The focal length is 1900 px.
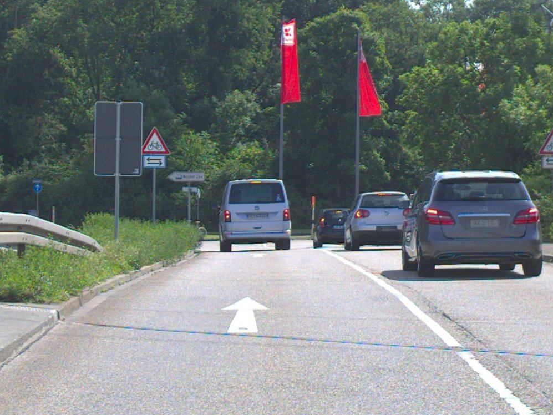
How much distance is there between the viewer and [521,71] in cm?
7005

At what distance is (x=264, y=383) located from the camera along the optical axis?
43.9 feet

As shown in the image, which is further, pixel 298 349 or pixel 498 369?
pixel 298 349

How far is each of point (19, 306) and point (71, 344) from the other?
8.53ft

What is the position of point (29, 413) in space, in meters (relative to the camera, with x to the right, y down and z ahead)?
(-1.51, 1.25, 11.65)

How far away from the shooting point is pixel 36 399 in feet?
40.4

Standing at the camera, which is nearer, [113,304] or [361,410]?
[361,410]

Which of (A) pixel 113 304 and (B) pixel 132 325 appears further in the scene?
(A) pixel 113 304

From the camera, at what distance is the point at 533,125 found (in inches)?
2542

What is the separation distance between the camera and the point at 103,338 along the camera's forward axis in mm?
16613

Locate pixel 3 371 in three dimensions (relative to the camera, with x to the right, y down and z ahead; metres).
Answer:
(-1.94, 1.15, 13.49)

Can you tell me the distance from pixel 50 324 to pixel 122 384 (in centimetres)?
375

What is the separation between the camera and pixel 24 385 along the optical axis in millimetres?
13064

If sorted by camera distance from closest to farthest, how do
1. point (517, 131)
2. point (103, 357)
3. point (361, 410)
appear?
point (361, 410) < point (103, 357) < point (517, 131)

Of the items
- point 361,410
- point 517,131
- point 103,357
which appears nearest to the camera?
point 361,410

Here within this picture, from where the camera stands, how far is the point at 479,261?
25957 mm

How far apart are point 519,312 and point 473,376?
21.3ft

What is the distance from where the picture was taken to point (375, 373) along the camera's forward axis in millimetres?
14011

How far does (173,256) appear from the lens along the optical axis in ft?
109

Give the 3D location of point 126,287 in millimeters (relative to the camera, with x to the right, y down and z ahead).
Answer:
(-1889, 1002, 23894)

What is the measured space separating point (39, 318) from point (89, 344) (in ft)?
4.82

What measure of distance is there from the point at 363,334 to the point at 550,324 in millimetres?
2286

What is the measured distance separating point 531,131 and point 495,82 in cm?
321
